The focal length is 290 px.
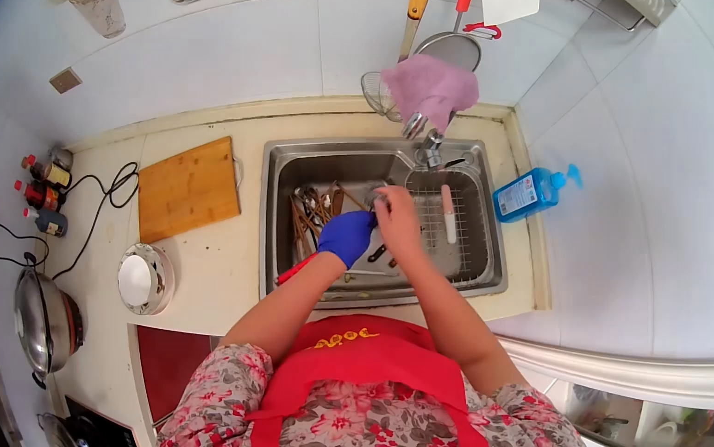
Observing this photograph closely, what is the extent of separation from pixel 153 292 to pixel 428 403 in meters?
0.690

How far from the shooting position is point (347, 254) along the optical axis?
1.460 feet

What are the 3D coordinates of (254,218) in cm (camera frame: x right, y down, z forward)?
(-25.0, -1.0, 66.6)

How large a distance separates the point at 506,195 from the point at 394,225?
37.7 cm

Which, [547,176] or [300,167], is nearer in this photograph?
[547,176]

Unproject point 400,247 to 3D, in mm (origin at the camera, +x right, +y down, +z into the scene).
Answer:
(67, 38, 443)

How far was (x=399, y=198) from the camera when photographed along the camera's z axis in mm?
473

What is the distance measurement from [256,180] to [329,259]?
14.77 inches

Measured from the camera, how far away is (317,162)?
2.905 ft

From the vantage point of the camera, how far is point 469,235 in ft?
2.524

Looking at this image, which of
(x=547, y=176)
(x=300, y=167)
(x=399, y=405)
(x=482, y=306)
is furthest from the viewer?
(x=300, y=167)

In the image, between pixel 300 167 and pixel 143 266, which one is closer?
pixel 143 266

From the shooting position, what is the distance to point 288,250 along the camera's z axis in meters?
0.796

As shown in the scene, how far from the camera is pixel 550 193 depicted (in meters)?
0.536

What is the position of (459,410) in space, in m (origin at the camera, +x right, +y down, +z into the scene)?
(0.087, 0.166, 0.200)

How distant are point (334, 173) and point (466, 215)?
0.425 meters

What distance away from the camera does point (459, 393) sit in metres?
0.233

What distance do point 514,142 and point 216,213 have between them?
2.794 feet

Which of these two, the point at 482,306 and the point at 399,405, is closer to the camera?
the point at 399,405

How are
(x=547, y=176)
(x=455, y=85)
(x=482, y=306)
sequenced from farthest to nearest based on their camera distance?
1. (x=482, y=306)
2. (x=547, y=176)
3. (x=455, y=85)

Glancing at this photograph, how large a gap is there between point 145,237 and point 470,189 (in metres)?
0.923

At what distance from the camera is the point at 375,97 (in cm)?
50.4

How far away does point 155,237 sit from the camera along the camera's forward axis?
62.8 centimetres
